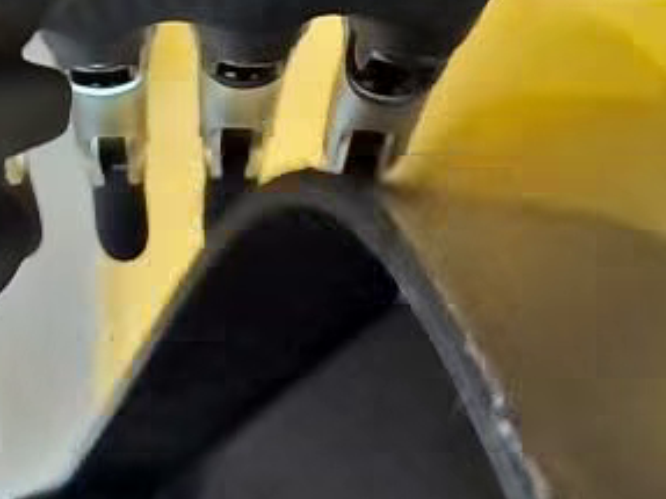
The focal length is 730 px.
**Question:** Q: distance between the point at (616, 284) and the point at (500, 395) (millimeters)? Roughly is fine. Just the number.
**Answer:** 36

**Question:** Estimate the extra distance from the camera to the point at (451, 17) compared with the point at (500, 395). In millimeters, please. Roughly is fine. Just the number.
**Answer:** 32

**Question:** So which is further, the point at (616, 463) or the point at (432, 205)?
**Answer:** point at (432, 205)

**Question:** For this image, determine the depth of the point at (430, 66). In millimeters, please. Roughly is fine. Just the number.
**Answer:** 123

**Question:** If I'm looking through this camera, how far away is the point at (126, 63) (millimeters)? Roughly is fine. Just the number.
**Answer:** 128

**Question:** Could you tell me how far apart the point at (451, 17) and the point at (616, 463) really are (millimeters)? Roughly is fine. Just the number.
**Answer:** 60

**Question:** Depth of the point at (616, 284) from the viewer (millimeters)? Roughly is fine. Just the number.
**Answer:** 102

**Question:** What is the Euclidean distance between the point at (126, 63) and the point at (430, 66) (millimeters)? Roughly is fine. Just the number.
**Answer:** 50

